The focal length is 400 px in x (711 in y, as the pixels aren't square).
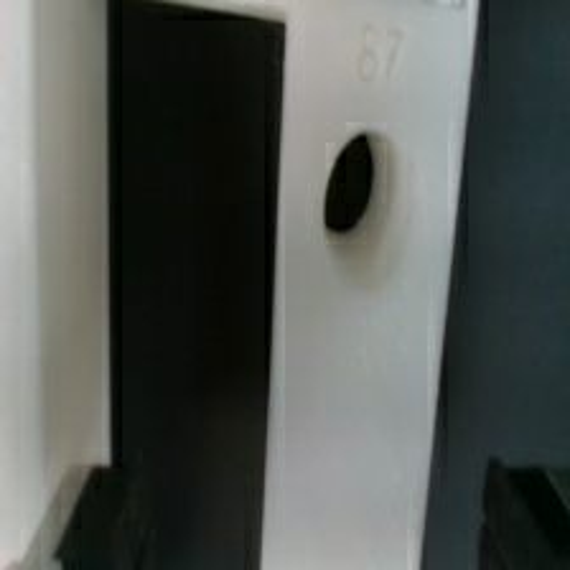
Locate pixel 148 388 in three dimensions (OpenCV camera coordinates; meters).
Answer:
(-0.036, 0.015, 0.103)

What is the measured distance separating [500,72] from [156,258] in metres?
0.09

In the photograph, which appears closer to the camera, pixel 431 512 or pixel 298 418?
pixel 298 418

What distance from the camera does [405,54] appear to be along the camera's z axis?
0.07m

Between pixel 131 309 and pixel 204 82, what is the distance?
3.6 centimetres

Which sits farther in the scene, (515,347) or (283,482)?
(515,347)

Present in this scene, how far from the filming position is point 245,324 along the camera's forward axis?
10.2cm

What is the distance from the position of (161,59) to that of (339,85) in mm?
46

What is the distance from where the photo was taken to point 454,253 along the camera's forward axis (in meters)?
0.10

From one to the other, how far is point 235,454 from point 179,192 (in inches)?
1.61

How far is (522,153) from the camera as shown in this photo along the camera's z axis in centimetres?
9.9

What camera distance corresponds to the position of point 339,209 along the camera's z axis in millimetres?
98

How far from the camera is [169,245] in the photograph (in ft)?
0.32

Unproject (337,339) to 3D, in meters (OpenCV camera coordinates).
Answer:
(0.009, 0.006, 0.074)

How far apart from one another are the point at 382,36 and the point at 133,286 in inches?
2.64

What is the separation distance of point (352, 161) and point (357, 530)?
47 mm

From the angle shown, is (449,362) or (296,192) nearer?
(296,192)

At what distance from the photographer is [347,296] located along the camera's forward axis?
73mm

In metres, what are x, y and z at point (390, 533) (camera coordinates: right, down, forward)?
(0.020, 0.028, 0.080)

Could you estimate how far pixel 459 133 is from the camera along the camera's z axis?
69 millimetres

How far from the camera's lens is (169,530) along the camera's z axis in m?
0.11
